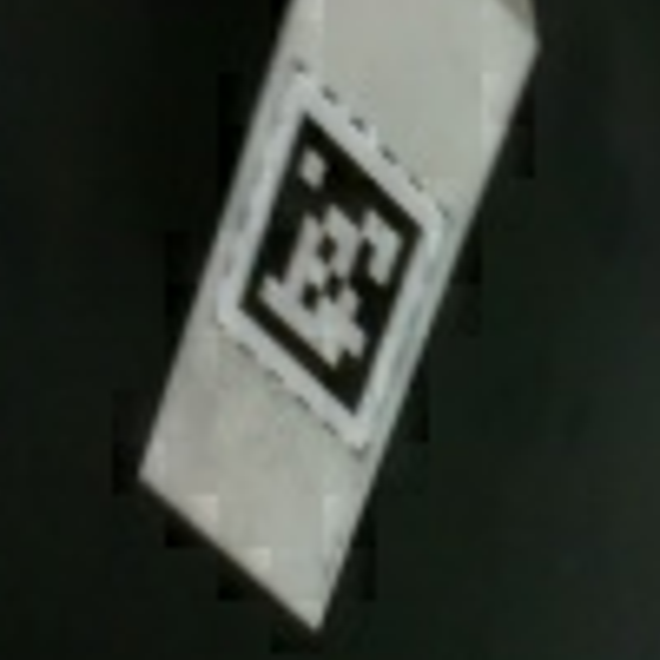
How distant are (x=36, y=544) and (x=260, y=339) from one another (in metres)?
0.065

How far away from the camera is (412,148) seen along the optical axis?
145 mm

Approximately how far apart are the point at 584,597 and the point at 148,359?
82 mm

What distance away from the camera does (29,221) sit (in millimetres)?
184

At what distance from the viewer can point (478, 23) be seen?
14.0 cm

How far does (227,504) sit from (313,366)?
0.018 metres

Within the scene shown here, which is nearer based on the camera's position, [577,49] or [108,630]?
[577,49]

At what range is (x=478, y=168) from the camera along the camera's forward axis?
0.144 meters

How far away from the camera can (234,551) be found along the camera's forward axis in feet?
0.527

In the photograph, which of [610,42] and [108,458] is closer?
[610,42]

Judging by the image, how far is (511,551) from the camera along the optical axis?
0.616 feet

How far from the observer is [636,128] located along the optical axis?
0.554 feet

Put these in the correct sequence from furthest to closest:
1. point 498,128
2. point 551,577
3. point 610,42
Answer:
1. point 551,577
2. point 610,42
3. point 498,128

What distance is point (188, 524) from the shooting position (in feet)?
0.636

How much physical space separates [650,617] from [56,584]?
110 millimetres

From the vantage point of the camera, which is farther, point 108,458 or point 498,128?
point 108,458

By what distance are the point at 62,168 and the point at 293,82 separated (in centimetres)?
5.3

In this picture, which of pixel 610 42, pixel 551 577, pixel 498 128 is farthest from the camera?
pixel 551 577

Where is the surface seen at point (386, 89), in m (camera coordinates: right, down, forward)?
(0.008, -0.019, 0.144)

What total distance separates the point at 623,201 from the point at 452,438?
0.126ft

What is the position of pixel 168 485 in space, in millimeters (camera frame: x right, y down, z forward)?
(-24, 13, 159)

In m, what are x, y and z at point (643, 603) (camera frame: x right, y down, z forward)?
(0.058, 0.028, 0.187)

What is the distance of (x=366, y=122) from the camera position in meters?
0.145
